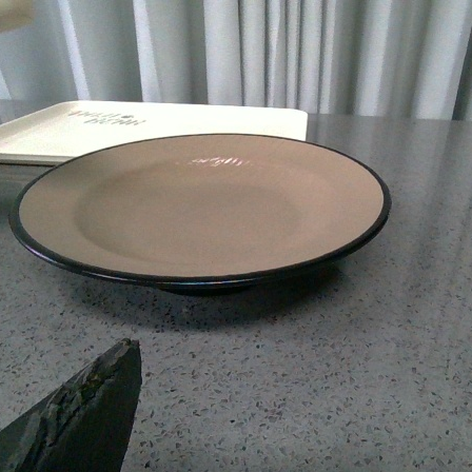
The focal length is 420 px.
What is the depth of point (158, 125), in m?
0.59
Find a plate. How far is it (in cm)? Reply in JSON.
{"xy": [212, 211], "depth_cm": 29.7}
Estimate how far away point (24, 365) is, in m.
0.19
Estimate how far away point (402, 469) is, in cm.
15.1
